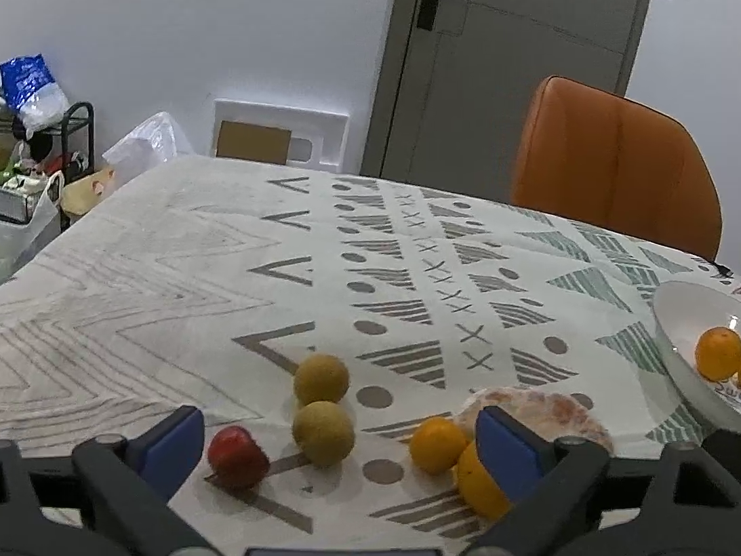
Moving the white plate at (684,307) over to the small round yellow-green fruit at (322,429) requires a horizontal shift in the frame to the left.
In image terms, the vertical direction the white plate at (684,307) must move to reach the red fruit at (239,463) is down.
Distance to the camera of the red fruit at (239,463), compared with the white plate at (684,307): closer.
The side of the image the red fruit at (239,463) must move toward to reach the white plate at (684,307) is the right.
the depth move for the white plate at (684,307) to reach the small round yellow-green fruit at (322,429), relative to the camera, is closer
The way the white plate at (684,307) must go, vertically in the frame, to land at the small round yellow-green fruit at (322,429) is down.
